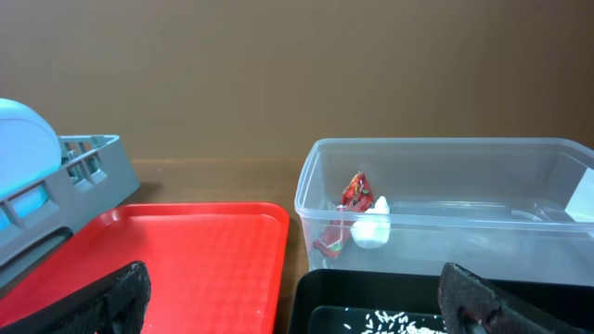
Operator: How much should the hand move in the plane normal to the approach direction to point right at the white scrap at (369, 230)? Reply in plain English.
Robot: It's 6.5 centimeters to the right and 8.8 centimeters down.
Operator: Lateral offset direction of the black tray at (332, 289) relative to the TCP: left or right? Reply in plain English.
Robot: Right, as far as I can tell.
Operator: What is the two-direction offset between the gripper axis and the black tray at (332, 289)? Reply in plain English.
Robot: The alignment correction needed for the black tray at (332, 289) in the gripper frame is 3.7 centimeters to the right and 15.9 centimeters down.
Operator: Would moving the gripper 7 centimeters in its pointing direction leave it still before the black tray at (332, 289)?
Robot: yes
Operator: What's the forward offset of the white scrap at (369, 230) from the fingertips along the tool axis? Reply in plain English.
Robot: Around 14.3 centimeters to go.
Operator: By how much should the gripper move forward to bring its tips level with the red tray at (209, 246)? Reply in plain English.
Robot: Approximately 24.2 centimeters.
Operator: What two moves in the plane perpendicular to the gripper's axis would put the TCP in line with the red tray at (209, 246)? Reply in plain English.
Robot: To center the red tray at (209, 246) on the tool axis, the gripper moves 11.3 centimeters to the left and 18.7 centimeters down.
